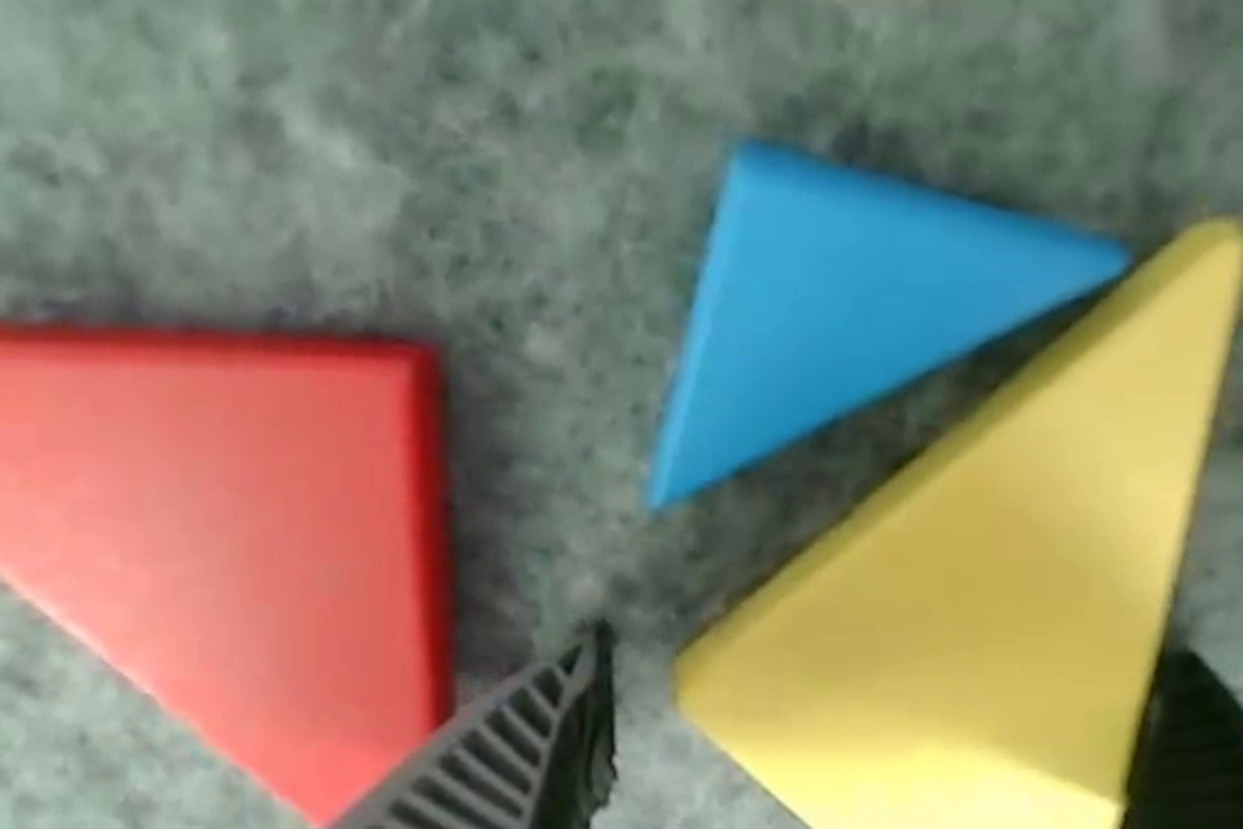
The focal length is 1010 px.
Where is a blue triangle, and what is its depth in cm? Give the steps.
Pixel: (857, 301)
Opposite edges: (770, 146), (893, 388)
Span in the image = sqrt((893 - 770)^2 + (388 - 146)^2) = 271 px
Physical span ≈ 2.2 cm
Depth = focal length * physical span / span in the image = 1010 * 2.2 / 271 = 8.2 cm
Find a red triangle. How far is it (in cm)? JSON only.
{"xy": [247, 536], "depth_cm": 9.4}
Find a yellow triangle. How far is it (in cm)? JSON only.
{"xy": [979, 645], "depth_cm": 9.8}
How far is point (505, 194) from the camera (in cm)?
8.9
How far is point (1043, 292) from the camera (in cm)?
8.3
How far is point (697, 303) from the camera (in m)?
0.085
